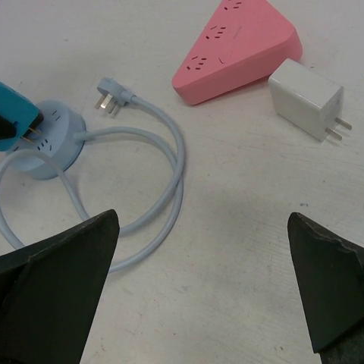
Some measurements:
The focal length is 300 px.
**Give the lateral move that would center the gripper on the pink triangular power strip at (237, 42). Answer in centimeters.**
right 2.8

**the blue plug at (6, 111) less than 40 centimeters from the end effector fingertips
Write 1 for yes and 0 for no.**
1

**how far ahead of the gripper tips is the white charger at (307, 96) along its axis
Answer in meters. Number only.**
0.121

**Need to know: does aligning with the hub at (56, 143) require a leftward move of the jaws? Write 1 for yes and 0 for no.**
1

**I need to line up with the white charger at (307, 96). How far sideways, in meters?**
right 0.078

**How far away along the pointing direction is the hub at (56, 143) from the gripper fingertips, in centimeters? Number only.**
17.7

